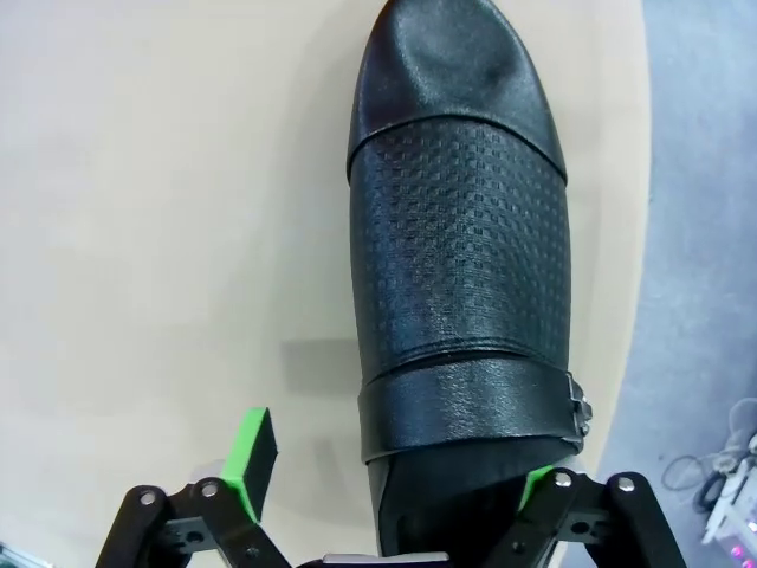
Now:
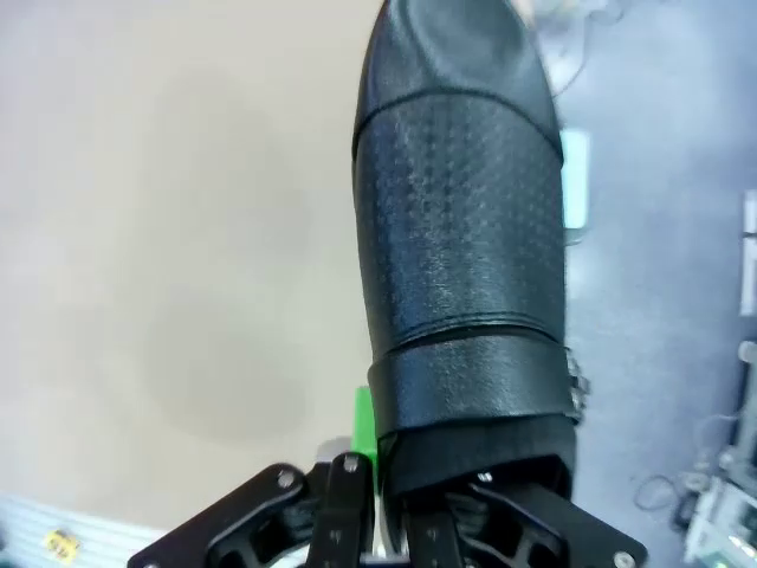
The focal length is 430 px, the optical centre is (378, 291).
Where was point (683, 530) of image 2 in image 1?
[706, 513]
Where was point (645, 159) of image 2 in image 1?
[700, 117]
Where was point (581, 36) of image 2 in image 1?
out of view
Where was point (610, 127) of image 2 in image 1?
[665, 78]
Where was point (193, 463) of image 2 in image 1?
hidden
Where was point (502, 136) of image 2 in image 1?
moved
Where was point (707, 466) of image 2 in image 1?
[737, 449]
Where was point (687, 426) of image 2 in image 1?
[722, 407]
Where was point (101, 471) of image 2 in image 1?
[66, 526]
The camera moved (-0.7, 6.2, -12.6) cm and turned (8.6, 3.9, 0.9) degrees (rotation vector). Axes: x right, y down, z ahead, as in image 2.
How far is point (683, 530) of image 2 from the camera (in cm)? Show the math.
Match in image 1: (706, 513)
Lens distortion: too large to triangulate
Depth ≈ 144.7 cm
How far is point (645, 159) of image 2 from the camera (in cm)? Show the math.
Match in image 1: (700, 117)
Lens distortion: too large to triangulate
Depth ≈ 125.8 cm
